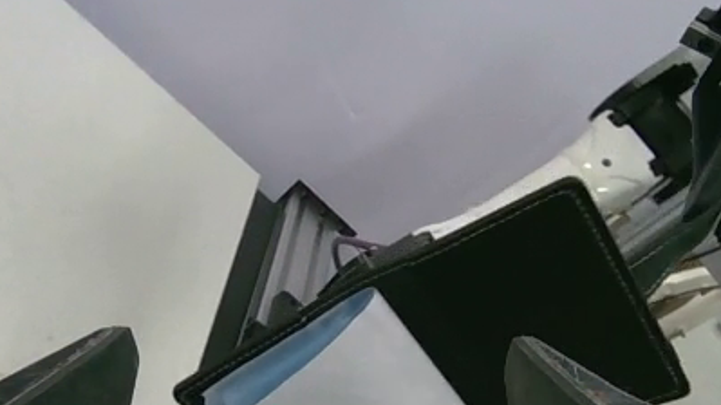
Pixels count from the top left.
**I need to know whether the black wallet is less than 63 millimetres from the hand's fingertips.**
no

